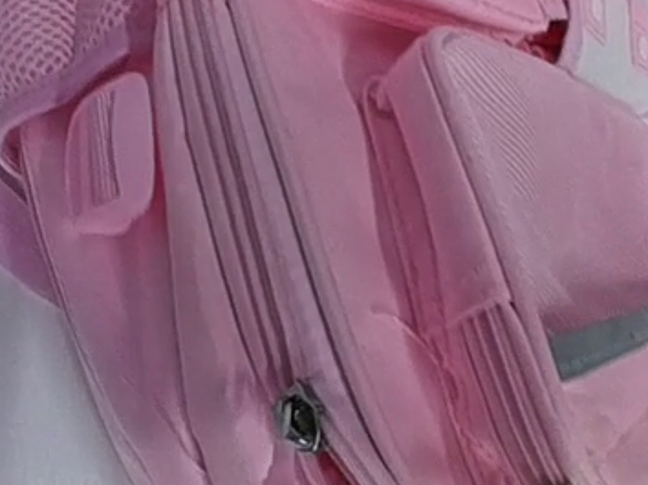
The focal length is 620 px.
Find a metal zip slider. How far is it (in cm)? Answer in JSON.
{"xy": [297, 412], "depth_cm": 11.0}
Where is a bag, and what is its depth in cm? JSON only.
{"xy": [313, 50], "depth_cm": 13.9}
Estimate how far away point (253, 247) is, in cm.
11.8
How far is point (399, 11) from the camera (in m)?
0.16
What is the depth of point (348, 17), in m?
0.15
